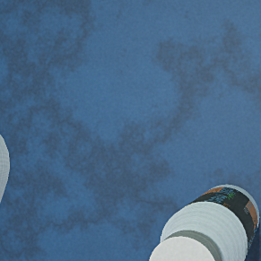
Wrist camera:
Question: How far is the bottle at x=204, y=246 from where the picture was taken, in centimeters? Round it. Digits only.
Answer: 19

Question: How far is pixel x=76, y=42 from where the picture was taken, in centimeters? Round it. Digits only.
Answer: 35

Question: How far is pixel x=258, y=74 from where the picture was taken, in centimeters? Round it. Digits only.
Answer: 31

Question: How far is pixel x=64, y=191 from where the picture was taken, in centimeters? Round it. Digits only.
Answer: 36

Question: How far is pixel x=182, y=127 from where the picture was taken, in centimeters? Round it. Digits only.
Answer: 32

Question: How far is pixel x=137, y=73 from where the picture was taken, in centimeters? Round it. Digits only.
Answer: 34

